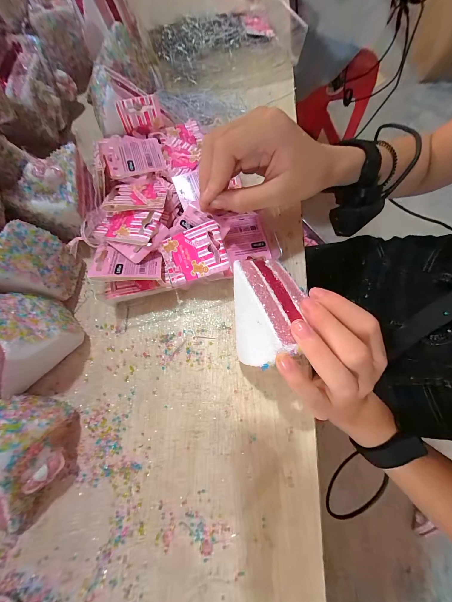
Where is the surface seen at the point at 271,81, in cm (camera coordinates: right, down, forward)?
(6.6, -31.3, 34.1)

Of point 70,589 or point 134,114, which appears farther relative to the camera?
point 134,114

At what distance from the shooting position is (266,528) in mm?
184

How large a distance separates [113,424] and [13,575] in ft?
0.375

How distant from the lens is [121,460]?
0.197 meters

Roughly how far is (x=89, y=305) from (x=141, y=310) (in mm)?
53

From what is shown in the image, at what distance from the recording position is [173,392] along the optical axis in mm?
214

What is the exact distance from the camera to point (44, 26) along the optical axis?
279 mm

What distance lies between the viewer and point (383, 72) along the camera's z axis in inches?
28.78

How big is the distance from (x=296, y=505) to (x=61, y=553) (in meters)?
0.182

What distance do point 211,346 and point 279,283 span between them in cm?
8.8

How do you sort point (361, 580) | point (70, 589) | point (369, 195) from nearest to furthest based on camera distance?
point (70, 589)
point (369, 195)
point (361, 580)

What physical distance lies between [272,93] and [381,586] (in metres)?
1.279

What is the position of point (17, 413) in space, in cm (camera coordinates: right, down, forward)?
(-15.1, 8.2, 17.3)

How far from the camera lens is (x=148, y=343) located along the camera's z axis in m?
0.227

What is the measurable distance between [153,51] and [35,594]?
1.927ft

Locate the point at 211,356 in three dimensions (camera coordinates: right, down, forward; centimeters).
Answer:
(-1.3, 5.3, 22.4)

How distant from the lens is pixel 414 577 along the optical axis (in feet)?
2.431

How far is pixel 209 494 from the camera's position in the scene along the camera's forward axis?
0.190 metres

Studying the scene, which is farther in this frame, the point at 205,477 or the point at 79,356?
the point at 79,356

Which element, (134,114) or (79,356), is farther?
(134,114)

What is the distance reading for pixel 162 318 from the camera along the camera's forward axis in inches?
9.26

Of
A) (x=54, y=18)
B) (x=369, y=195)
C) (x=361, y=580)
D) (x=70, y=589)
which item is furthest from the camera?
(x=361, y=580)
